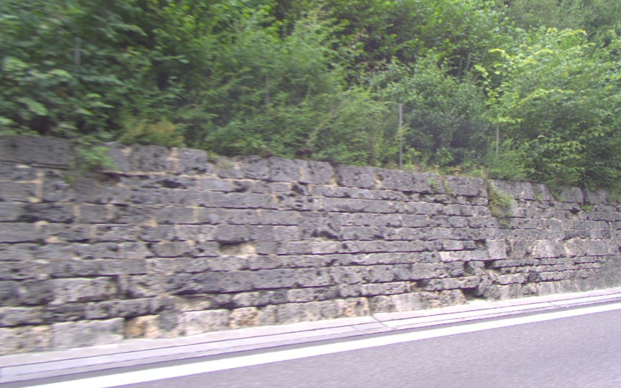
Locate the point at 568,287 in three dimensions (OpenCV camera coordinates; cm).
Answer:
(542, 188, 939)

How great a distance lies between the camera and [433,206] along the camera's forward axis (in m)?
8.08

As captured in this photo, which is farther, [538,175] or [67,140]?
[538,175]

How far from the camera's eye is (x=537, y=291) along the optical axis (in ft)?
28.9

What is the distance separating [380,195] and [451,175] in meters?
1.85

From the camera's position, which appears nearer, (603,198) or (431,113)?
(431,113)

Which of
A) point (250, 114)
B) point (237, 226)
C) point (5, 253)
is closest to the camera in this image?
point (5, 253)

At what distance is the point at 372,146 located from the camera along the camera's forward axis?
772 cm

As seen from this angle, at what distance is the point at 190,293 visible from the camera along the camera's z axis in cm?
564

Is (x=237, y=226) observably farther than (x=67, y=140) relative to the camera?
Yes

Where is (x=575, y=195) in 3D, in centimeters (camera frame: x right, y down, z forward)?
(613, 3, 1044)

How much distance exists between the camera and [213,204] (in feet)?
19.9

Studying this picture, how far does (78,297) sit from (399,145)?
5.92 meters

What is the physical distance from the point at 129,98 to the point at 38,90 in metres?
1.83

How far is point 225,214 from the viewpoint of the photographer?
611 centimetres

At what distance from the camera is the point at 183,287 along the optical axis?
219 inches

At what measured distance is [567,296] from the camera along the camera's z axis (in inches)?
348

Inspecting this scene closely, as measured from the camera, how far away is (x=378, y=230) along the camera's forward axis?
7.28 metres

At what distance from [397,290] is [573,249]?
208 inches

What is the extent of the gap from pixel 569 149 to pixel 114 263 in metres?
9.85

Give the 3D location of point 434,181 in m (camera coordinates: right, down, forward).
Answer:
(2.24, -0.21, 8.22)

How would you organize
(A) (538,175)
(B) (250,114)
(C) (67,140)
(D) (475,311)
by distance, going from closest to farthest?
(C) (67,140)
(B) (250,114)
(D) (475,311)
(A) (538,175)

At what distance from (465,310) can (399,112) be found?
3595mm
